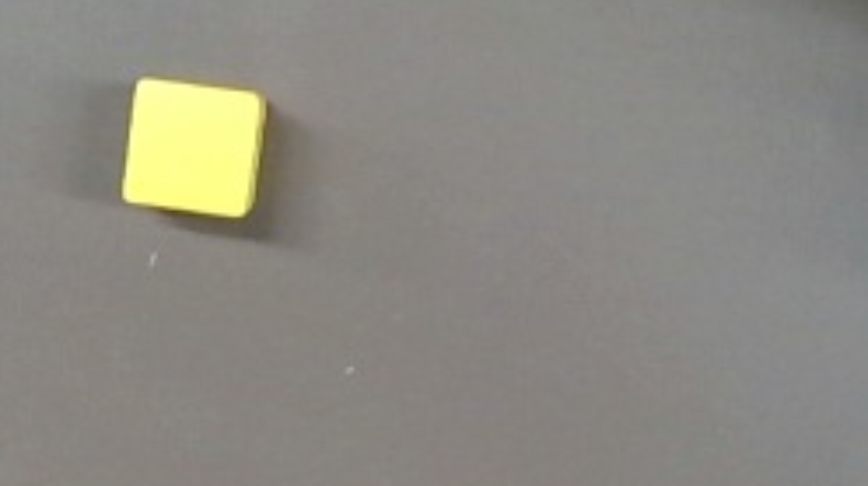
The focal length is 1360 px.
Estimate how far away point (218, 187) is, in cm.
53.6
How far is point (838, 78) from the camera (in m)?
0.572
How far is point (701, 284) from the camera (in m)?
0.586
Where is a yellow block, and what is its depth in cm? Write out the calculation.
Location: (194, 138)
Opposite edges: (185, 212), (202, 84)
Size in pixels = sqrt((202 - 185)**2 + (212 - 84)**2) = 129 px
Real size ~ 5.1 cm
Depth = focal length * real size / size in pixels = 1360 * 5.1 / 129 = 53.8 cm
